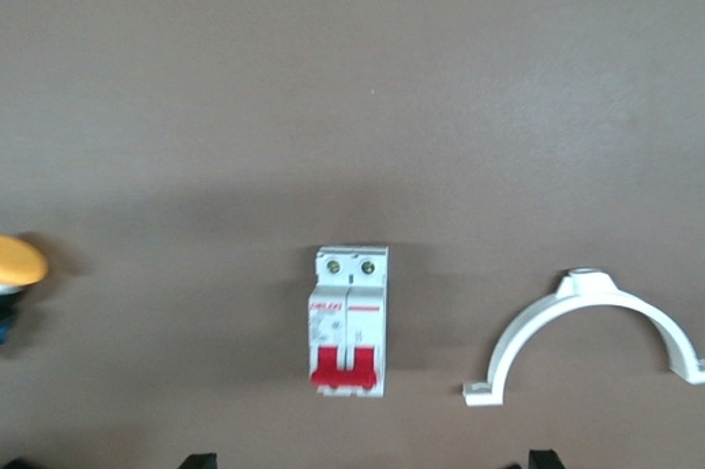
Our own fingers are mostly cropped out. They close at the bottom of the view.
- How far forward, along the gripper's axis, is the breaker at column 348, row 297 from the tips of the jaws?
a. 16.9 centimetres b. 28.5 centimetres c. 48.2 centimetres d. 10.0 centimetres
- d.
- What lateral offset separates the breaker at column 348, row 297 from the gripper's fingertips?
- left: 1.8 centimetres
